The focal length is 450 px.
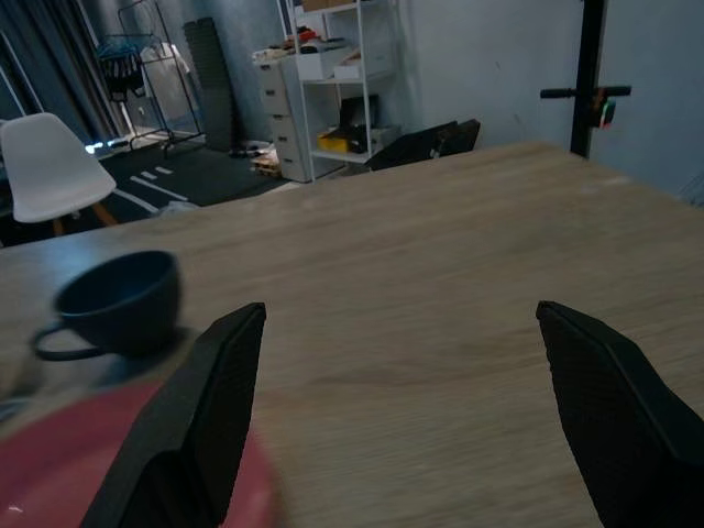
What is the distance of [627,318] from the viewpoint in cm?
28.7

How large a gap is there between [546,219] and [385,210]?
0.170 m

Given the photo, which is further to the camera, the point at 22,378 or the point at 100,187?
the point at 100,187

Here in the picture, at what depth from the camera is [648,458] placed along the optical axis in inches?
2.64

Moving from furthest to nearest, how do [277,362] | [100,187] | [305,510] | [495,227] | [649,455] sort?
[100,187]
[495,227]
[277,362]
[305,510]
[649,455]

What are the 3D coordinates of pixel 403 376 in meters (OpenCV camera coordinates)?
(0.031, 0.073, 0.276)

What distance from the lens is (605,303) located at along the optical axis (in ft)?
0.996

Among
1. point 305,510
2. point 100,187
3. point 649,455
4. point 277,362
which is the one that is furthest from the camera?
point 100,187

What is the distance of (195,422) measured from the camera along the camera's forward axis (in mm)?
67

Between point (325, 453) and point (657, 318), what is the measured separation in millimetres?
224

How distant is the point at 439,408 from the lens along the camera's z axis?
251 mm

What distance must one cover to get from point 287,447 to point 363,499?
2.13 inches

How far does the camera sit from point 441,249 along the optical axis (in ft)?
1.335

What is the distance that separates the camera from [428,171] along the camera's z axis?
0.606 metres

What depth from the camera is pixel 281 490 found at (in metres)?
0.222

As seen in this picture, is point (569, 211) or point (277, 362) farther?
point (569, 211)

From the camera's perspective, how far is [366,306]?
1.146 feet

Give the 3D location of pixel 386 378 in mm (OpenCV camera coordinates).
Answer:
(21, 75, 277)

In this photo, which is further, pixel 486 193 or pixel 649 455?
pixel 486 193

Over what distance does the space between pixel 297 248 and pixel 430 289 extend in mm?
164

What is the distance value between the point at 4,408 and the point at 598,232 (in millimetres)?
484

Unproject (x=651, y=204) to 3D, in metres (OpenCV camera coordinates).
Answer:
(0.279, -0.051, 0.415)

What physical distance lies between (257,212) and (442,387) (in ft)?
1.245
